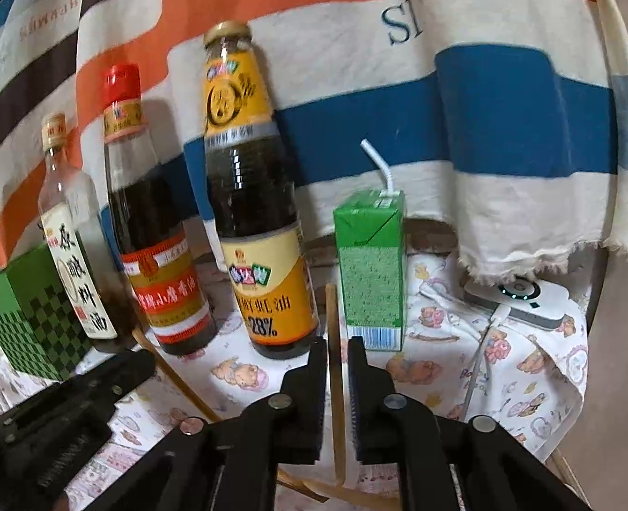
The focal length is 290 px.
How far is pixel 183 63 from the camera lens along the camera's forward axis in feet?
0.53

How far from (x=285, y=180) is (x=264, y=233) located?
37mm

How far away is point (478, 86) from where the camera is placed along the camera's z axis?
9.8 cm

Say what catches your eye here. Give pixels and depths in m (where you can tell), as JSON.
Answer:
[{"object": "wooden chopstick", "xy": [334, 376]}, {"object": "green checked box", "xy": [27, 320]}, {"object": "green juice carton", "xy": [372, 268], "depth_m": 0.177}]

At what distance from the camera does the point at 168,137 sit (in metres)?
0.23

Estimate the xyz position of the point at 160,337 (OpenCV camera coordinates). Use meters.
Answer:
(-0.139, 0.071, 0.224)

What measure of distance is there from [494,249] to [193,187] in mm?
210

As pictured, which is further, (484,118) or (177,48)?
(177,48)

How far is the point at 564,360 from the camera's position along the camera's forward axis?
0.521 feet

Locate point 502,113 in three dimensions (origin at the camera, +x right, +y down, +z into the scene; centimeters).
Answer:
(8.2, -6.5, 9.7)

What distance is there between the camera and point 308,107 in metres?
0.19

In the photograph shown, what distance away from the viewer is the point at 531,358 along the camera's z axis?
0.17 metres

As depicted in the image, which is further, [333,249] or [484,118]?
[333,249]

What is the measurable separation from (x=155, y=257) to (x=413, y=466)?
216 mm

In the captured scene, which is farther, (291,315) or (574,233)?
(291,315)

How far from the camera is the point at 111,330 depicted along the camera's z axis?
23.0 centimetres

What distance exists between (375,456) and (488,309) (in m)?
0.20

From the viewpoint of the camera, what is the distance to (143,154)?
0.618 feet
